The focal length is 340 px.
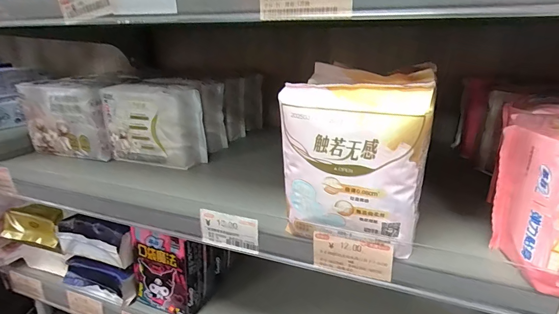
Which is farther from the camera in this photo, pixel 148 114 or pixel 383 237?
pixel 148 114

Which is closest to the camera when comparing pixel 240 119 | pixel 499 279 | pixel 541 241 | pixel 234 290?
pixel 541 241

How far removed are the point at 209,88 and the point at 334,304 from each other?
32.6 cm

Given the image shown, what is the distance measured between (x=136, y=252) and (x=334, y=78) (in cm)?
28.0

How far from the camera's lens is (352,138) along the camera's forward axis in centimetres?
20.7

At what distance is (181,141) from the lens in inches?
15.30

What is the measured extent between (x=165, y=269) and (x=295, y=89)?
9.97 inches

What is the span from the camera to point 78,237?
14.79 inches

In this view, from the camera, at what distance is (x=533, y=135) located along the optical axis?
0.205 meters

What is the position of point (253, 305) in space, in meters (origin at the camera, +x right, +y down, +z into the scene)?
(-0.033, 0.186, 0.424)

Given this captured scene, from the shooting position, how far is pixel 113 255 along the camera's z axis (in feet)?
1.214

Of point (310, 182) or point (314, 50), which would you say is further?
point (314, 50)

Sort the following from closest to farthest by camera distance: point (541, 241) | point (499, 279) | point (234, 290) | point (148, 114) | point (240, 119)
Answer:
point (541, 241), point (499, 279), point (148, 114), point (234, 290), point (240, 119)

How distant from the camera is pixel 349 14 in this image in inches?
7.54

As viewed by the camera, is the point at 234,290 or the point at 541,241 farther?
the point at 234,290

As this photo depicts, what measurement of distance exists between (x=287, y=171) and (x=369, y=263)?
8.7 cm

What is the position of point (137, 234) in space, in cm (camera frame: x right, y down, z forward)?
(-14.9, 8.1, 35.6)

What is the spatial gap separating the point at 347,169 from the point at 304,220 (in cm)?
5.6

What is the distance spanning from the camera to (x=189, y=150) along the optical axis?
15.60 inches

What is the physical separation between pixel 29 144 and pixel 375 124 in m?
0.470

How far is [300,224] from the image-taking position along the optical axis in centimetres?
25.4

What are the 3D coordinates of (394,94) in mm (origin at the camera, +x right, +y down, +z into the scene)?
(68, -37, 201)

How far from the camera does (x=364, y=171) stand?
21.2 centimetres
